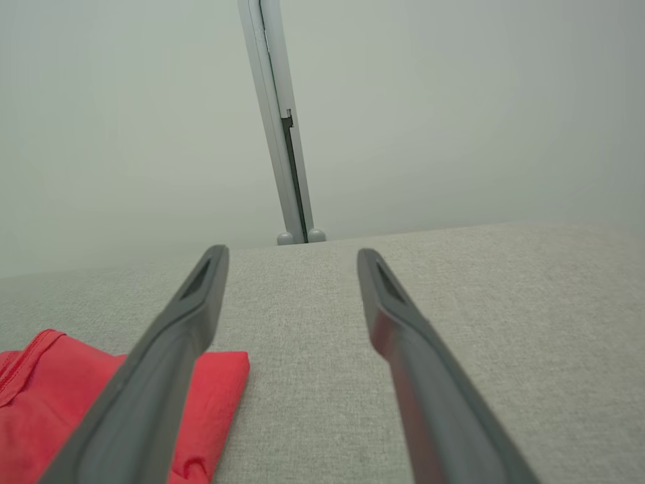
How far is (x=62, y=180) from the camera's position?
70.1cm

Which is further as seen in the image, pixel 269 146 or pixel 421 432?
pixel 269 146

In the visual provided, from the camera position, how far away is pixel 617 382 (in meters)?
0.21

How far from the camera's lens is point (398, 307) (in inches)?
3.31

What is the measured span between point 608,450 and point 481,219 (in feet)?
1.88

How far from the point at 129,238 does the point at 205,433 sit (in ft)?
2.35

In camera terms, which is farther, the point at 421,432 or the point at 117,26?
the point at 117,26

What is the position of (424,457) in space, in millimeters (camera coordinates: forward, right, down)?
(62, 19, 40)

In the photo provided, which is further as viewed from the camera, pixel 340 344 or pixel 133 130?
pixel 133 130

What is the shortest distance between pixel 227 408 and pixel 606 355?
26.1cm

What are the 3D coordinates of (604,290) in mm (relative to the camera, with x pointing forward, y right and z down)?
(291, 243, 41)

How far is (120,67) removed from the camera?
589 millimetres

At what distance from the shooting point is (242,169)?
0.68m

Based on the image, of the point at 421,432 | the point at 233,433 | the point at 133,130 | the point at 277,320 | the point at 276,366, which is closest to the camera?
the point at 421,432

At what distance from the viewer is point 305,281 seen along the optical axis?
1.158 ft

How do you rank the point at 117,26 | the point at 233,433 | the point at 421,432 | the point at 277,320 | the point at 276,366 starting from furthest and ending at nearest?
the point at 117,26 → the point at 277,320 → the point at 276,366 → the point at 233,433 → the point at 421,432

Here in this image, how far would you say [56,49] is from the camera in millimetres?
575

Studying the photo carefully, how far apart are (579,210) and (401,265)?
21.40 inches

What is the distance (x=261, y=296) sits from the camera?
0.34 metres

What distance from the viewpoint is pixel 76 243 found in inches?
30.74

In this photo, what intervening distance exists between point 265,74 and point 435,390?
0.64 metres

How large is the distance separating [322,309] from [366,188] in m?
0.43

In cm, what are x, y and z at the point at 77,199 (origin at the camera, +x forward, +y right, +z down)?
(72.1, -58.0, -10.1)
